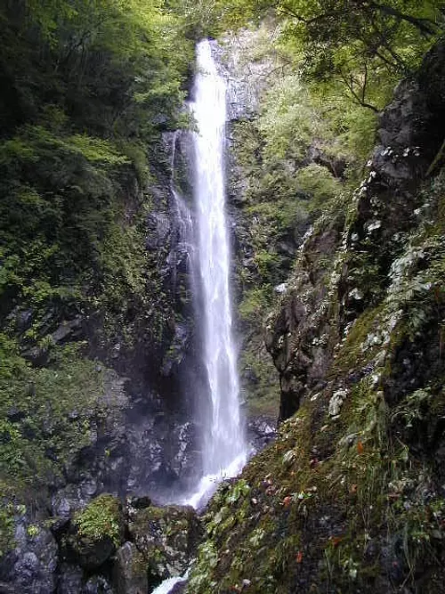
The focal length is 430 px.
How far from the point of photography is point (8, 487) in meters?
6.60

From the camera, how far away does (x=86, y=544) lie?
6.24 m

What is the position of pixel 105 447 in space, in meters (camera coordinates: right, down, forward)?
(-2.38, 3.05, 8.75)

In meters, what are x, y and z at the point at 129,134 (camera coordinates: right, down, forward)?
(-2.65, -4.62, 12.29)

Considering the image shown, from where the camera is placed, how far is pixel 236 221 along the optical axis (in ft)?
50.9

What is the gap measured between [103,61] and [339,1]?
695 centimetres

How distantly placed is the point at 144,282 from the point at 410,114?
7.97 meters

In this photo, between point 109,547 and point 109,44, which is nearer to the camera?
point 109,547

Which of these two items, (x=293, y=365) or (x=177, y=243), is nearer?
(x=293, y=365)

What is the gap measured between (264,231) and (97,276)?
24.7 feet

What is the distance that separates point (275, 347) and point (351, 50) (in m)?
4.76

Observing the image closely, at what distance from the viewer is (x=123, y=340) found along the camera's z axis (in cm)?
1037

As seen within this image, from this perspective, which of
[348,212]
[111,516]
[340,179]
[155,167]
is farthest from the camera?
[155,167]

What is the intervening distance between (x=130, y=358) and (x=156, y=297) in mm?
2053

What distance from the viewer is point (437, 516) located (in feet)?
5.60

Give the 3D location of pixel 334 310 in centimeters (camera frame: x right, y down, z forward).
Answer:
(136, 16, 526)

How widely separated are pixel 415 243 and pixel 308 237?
3915 millimetres

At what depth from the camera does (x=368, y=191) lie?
4.88 m

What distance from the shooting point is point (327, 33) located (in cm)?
564

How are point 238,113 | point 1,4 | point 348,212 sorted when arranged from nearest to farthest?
point 348,212 < point 1,4 < point 238,113

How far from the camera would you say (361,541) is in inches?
72.1

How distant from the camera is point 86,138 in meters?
9.02
